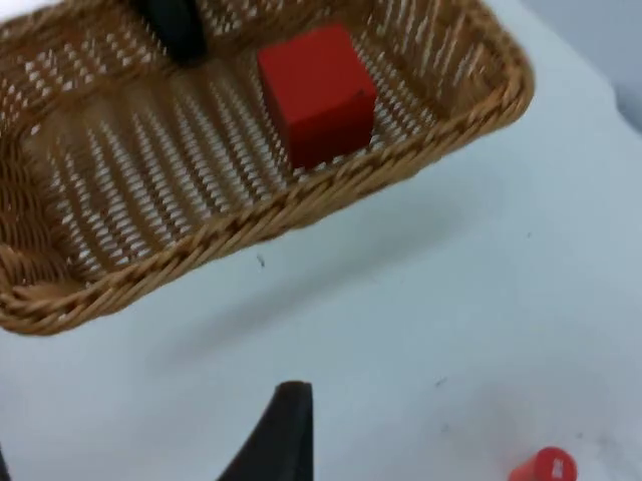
How wide must the gripper open to fit around the red block @ (319, 92) in centimeters?
Answer: About 5.9 centimetres
Which one is closer up, the basket @ (145, 170) or the red block @ (319, 92)?
Answer: The red block
